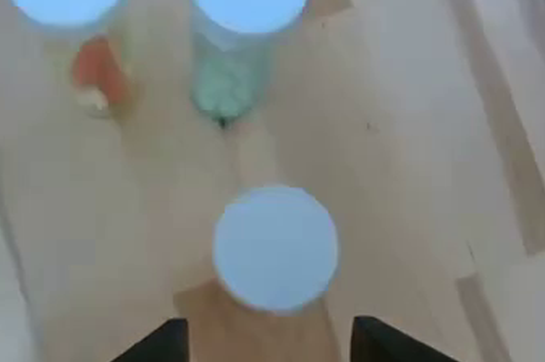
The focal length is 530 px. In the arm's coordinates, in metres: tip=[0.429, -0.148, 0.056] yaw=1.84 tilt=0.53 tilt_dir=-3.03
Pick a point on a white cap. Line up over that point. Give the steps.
White cap: at (277, 244)
Spot straight below the gripper: (244, 341)
Offset right in the image ~ -0.001 m
Offset up in the image ~ 0.020 m
Image right, in the arm's axes = (cos(yaw), sin(yaw)) = (cos(1.84), sin(1.84)) = (-0.266, 0.964)
Image up, in the arm's axes = (-sin(yaw), cos(yaw)) = (-0.964, -0.266)
Move = offset right * image right + offset up * image up = -0.001 * (-0.266, 0.964) + 0.020 * (-0.964, -0.266) = (-0.019, -0.006) m
Goal = tip + move = (0.429, -0.148) + (-0.019, -0.006) = (0.410, -0.154) m
Distance to move = sqrt((-0.019)**2 + (-0.006)**2) = 0.01992 m
Lined up to begin with (within 0.02 m)? 0.01992 < 0.02, so yes
